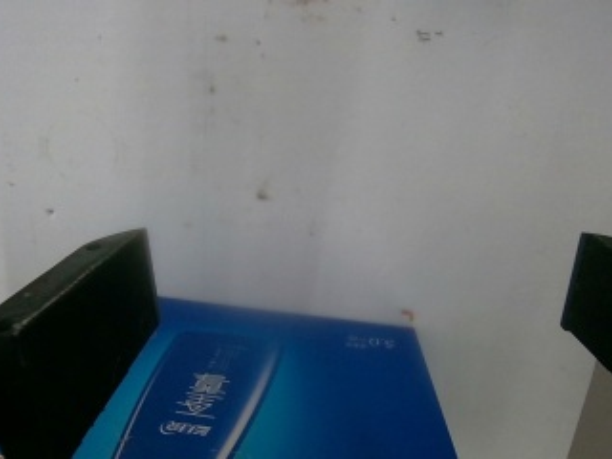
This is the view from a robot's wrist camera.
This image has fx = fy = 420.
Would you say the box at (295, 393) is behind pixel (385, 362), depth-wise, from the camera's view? No
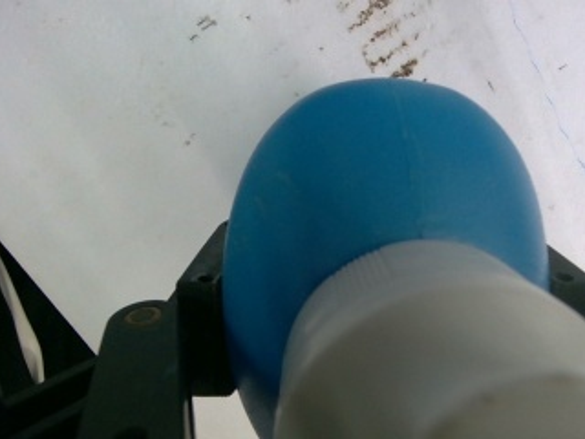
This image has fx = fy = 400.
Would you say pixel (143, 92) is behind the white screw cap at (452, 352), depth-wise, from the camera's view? Yes
